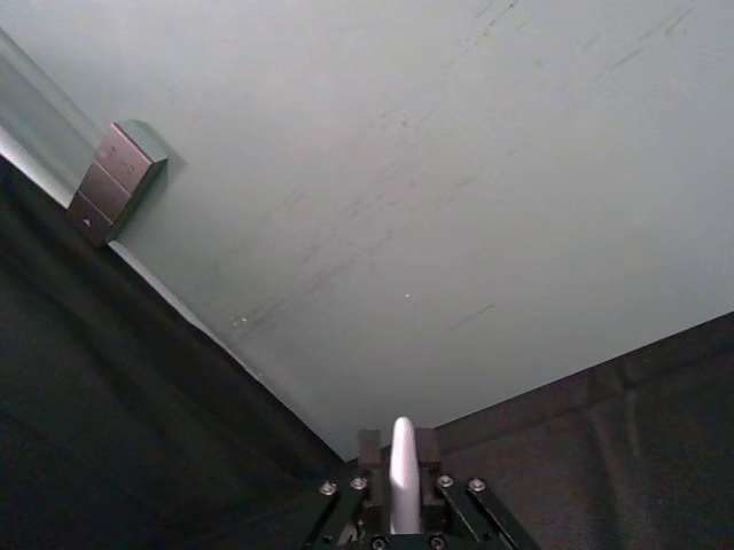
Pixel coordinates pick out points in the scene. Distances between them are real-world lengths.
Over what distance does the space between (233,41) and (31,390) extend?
0.685 metres

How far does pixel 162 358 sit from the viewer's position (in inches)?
35.64

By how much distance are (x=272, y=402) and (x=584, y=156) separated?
74.2 cm

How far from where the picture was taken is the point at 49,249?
2.802 ft

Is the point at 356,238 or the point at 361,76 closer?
the point at 361,76

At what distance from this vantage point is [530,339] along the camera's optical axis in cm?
73.0

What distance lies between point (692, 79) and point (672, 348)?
0.365 meters

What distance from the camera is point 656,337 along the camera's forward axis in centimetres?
66.2

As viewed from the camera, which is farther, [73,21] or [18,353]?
[18,353]

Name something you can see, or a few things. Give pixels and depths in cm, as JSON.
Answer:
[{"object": "wall socket", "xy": [116, 182], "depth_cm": 78.7}]

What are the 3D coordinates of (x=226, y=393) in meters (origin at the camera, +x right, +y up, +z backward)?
(-0.288, -0.244, -0.930)

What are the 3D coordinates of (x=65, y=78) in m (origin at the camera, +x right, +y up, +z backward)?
(-0.510, 0.335, -0.759)

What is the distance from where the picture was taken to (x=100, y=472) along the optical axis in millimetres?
817

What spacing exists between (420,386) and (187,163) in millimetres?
578

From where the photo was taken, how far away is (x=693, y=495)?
9.59 inches

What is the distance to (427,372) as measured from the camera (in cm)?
83.1

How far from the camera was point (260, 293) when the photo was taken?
86.3 cm

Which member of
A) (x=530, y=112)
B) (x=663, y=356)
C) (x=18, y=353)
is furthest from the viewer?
(x=18, y=353)
